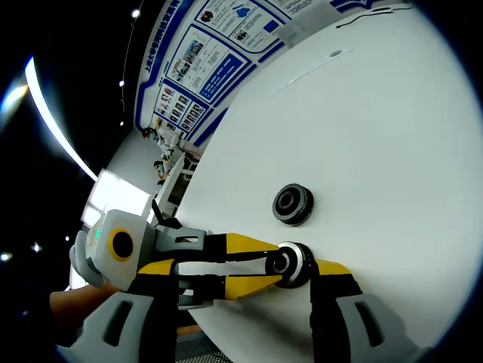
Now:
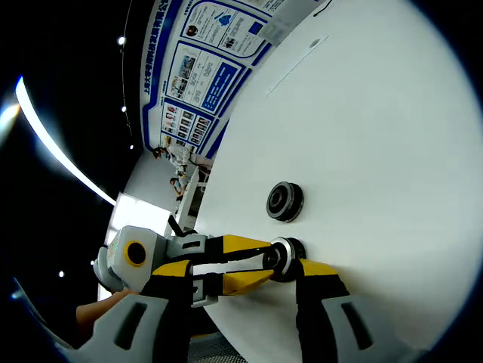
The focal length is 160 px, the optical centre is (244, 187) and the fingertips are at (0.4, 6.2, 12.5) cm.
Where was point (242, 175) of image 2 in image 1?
[240, 170]
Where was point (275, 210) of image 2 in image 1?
[285, 212]
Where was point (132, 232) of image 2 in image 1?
[120, 219]
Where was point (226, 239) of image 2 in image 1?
[229, 238]
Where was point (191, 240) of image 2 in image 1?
[186, 233]
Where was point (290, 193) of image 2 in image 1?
[303, 196]
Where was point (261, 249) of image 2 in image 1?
[269, 252]
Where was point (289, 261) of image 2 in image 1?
[300, 267]
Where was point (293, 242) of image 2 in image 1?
[303, 247]
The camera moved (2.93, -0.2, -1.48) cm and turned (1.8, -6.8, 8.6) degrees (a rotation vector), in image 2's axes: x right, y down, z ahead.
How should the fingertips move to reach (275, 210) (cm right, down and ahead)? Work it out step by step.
Match in image 1: (285, 212)
Lens distortion: small
With the camera's turn undone = (285, 212) rotated by (-1.8, 6.8, -8.6) degrees = (310, 210)
Shift in x = 310 - 275 = 35 px
Pixels from centre = 310 - 244 = 66 px
Depth = (focal length * move right - pixels from centre * move ahead) / shift = (160 * 2.93 - 66 * (-1.48)) / 35 = (468.8 - (-97.68)) / 35 = 566.48 / 35 = 16.2 cm
Right of the camera = (x - centre x) * depth / focal length = (275 - 244) * 16.2 / 160 = 3.1 cm
Down from the camera = (y - centre y) * depth / focal length = (210 - 187) * 16.2 / 160 = 2.3 cm
Offset = (right, down, depth) - fingertips = (3.1, 2.3, 16.2) - (0.4, 6.2, 12.5) = (2.7, -3.9, 3.7) cm
If I closed now, would that point be between the fingertips? no
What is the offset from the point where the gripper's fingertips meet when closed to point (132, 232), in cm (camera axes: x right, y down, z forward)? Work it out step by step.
Match in image 1: (120, 219)
Lens distortion: too large to triangulate
Depth ~ 13.8 cm
Right of the camera ~ -12.2 cm
Down from the camera ~ 4.9 cm
Offset = (right, down, depth) - fingertips = (-12.2, 4.9, 13.8) - (0.4, 6.2, 12.5) = (-12.6, -1.3, 1.3) cm
If I closed now, would that point be between the fingertips? no
